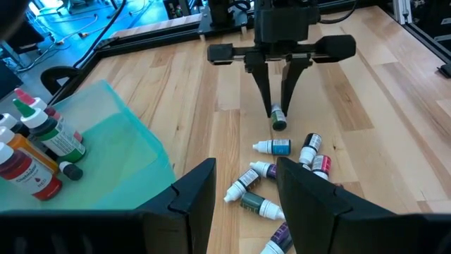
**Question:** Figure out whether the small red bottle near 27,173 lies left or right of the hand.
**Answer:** Left.

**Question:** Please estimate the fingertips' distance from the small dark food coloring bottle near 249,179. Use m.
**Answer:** 0.156 m.

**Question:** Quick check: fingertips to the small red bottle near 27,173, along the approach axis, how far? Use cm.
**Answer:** 15.5 cm.

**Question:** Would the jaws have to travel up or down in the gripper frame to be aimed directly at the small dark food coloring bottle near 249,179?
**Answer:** Down.

